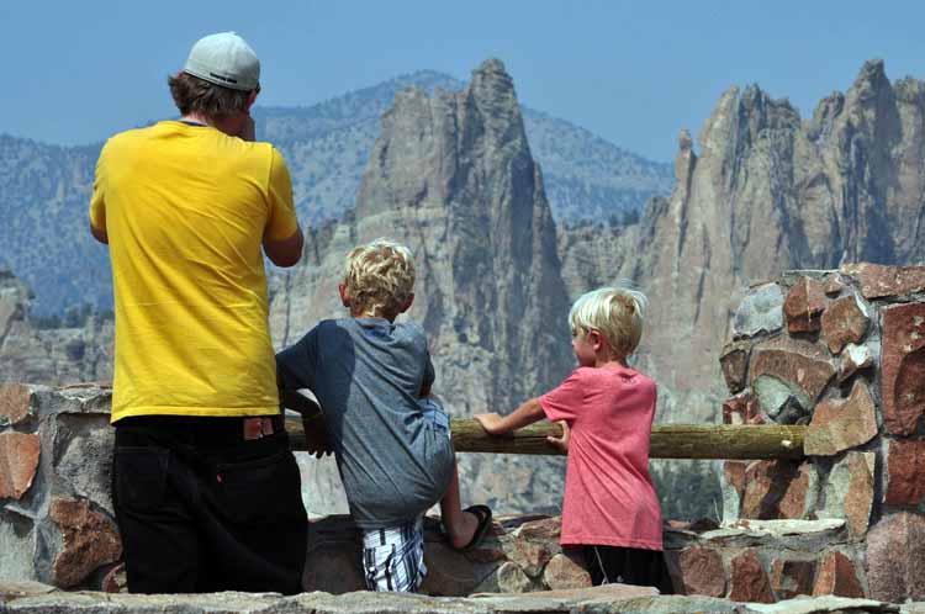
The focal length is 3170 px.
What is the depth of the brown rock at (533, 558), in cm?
976.6
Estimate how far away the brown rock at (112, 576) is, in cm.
877.3
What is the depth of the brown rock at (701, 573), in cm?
1018.7
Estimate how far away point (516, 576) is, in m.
9.742
